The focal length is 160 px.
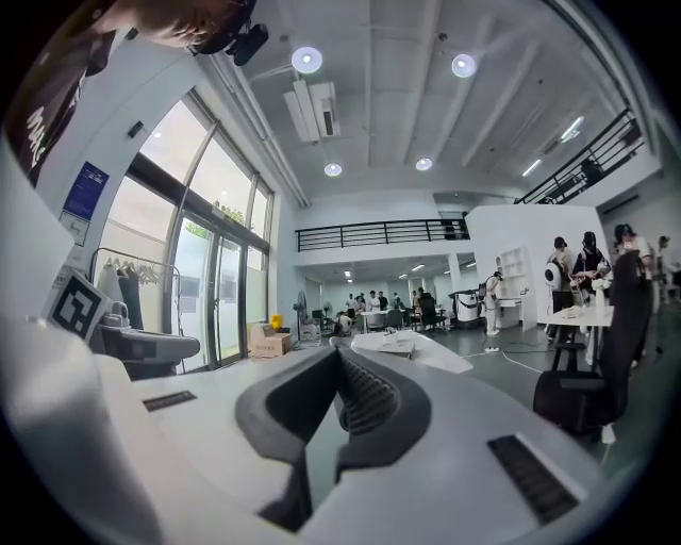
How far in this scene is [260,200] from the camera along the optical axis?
13.340 ft

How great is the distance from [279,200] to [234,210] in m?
1.659

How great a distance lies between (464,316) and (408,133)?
5.850 m

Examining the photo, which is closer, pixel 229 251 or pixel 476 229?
pixel 229 251

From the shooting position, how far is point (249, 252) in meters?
3.480

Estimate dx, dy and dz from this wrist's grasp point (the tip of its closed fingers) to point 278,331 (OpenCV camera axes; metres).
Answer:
(-1.528, 1.473, 3.423)

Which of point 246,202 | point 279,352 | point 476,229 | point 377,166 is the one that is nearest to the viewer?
point 279,352

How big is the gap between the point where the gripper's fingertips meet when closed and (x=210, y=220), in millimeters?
3121

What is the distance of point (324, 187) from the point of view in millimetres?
5796

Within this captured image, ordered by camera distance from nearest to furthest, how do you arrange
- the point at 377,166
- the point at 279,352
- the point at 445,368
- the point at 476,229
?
the point at 445,368 < the point at 279,352 < the point at 476,229 < the point at 377,166

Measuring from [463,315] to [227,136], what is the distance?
7234mm

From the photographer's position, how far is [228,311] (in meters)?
2.557

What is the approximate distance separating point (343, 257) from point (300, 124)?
3.867 metres

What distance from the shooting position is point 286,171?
4090mm

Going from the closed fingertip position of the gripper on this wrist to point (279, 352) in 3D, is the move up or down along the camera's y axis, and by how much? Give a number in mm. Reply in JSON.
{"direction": "down", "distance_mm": 1544}

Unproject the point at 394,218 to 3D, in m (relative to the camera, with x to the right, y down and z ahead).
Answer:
(1.815, -1.723, 5.380)

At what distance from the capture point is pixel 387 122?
3.821m

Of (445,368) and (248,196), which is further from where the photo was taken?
(248,196)

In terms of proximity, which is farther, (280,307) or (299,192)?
(299,192)

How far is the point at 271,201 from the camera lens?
14.464 ft

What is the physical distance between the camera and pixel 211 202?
2280mm

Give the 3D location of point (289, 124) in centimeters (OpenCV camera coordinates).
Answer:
(-151.3, -412.8, 357.0)

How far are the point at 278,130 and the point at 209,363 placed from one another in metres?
5.871

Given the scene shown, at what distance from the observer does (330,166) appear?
427.8 cm

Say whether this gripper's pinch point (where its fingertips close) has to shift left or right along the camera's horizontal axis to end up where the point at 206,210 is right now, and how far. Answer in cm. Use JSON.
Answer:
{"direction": "left", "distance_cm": 219.7}

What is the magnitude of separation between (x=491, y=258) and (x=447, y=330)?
8.123 feet

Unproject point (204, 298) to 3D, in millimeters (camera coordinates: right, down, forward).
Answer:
(-2190, 493, 2067)
